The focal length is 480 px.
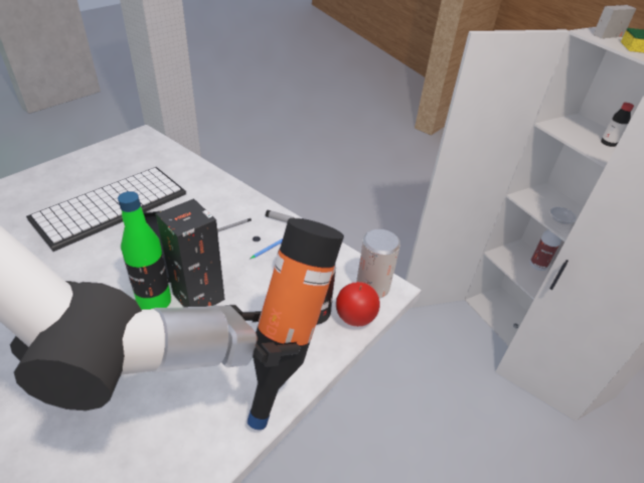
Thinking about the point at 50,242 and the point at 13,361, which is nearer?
the point at 13,361

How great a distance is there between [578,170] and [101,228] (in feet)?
5.04

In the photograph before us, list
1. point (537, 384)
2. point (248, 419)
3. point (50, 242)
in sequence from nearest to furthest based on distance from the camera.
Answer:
point (248, 419)
point (50, 242)
point (537, 384)

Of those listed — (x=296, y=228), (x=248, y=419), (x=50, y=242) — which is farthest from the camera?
(x=50, y=242)

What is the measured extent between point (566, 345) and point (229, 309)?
1352mm

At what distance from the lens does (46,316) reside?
0.46m

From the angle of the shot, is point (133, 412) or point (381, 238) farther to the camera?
point (381, 238)

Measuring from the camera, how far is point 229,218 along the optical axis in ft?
3.42

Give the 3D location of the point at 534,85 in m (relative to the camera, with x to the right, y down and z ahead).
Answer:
(0.644, -0.474, 1.440)

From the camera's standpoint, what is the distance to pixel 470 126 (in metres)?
1.49

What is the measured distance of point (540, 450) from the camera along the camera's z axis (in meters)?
1.61

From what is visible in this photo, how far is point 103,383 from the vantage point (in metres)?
0.44

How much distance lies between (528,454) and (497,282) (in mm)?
767

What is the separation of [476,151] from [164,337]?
1311 millimetres

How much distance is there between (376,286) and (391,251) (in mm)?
84

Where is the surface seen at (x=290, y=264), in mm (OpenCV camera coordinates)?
(-39, 28, 591)

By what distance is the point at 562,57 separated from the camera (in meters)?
1.40

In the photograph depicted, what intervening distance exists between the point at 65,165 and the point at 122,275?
0.43m

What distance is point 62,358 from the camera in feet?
1.39

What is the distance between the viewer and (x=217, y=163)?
2798 mm

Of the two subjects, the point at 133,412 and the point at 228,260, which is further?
the point at 228,260

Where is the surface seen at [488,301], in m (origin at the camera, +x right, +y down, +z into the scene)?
(0.735, 0.264, 2.099)

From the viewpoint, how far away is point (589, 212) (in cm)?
130.1
